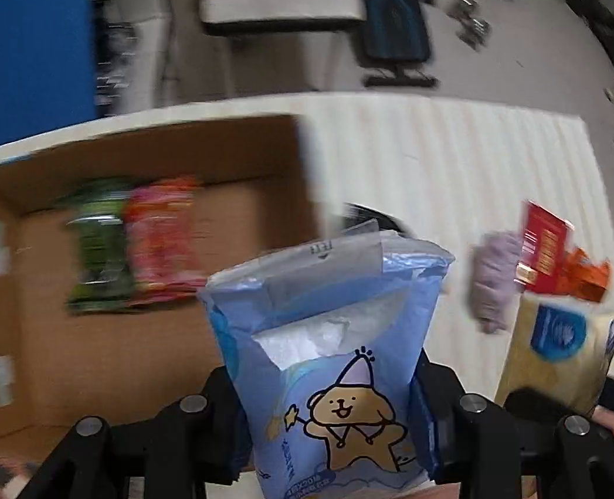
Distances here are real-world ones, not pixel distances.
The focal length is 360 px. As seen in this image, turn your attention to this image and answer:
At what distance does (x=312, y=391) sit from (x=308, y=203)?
7.30 inches

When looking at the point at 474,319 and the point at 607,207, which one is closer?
the point at 474,319

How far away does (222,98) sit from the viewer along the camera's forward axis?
1070mm

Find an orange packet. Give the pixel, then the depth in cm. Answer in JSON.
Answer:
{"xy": [586, 275], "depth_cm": 34.4}

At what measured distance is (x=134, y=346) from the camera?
309 mm

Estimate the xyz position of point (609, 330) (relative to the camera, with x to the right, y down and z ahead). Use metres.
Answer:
(0.141, 0.040, 0.120)

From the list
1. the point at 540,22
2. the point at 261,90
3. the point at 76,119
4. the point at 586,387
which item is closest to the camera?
the point at 586,387

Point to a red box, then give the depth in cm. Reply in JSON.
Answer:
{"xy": [544, 241], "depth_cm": 37.6}

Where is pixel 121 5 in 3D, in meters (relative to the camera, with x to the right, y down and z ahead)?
(-0.460, -0.578, 0.627)

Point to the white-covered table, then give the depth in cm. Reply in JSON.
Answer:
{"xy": [444, 169], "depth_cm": 38.4}

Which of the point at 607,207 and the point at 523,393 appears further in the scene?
the point at 607,207

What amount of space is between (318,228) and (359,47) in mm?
1213

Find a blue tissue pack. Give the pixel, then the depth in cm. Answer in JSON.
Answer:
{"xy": [327, 369], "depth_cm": 8.5}

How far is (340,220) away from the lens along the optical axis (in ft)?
1.18

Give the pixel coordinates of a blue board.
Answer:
(33, 47)

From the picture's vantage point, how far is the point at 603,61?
56.73 inches

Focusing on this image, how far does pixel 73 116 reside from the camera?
0.58 m

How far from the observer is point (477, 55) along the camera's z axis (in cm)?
126.6

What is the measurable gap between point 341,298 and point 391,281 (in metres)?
0.01

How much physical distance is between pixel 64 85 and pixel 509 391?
0.84 meters

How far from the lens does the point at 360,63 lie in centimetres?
117.5

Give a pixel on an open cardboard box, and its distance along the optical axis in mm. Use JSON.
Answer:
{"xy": [136, 365], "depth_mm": 306}

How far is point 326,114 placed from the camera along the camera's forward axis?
37.9 cm
